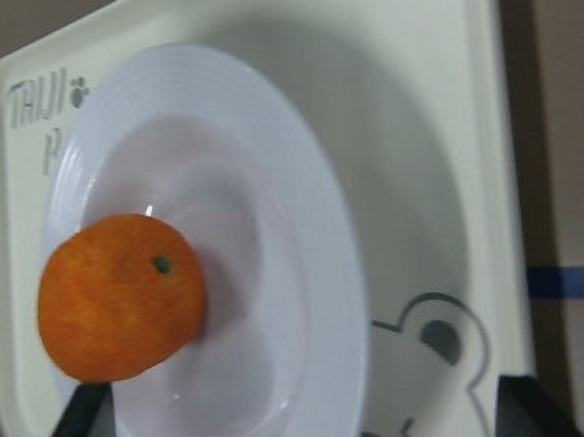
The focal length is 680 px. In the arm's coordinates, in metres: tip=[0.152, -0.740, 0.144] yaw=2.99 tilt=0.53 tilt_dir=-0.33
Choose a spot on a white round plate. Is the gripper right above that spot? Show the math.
White round plate: pixel (186, 139)
Where the gripper would land: (419, 314)
Gap right in the image: about -0.100 m
Gap up in the image: about 0.066 m
Image right, in the arm's axes = (cos(yaw), sin(yaw)) = (cos(2.99), sin(2.99)) = (-0.989, 0.151)
Image up, in the arm's axes = (-sin(yaw), cos(yaw)) = (-0.151, -0.989)
Move = gap right * image right + gap up * image up = -0.100 * (-0.989, 0.151) + 0.066 * (-0.151, -0.989) = (0.089, -0.080) m
Goal = tip + move = (0.152, -0.740) + (0.089, -0.080) = (0.241, -0.820) m
Length of the move = sqrt(0.089^2 + (-0.080)^2) = 0.120 m
Lined up (within 0.02 m)? 0.120 >= 0.02, so no
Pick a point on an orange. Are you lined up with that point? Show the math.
Orange: pixel (122, 288)
Where the gripper would land: (419, 314)
Gap right in the image: about -0.111 m
Gap up in the image: about 0.006 m
Image right, in the arm's axes = (cos(yaw), sin(yaw)) = (cos(2.99), sin(2.99)) = (-0.989, 0.151)
Image up, in the arm's axes = (-sin(yaw), cos(yaw)) = (-0.151, -0.989)
Move = gap right * image right + gap up * image up = -0.111 * (-0.989, 0.151) + 0.006 * (-0.151, -0.989) = (0.109, -0.023) m
Goal = tip + move = (0.152, -0.740) + (0.109, -0.023) = (0.261, -0.763) m
Length of the move = sqrt(0.109^2 + (-0.023)^2) = 0.111 m
Lined up (within 0.02 m)? 0.111 >= 0.02, so no
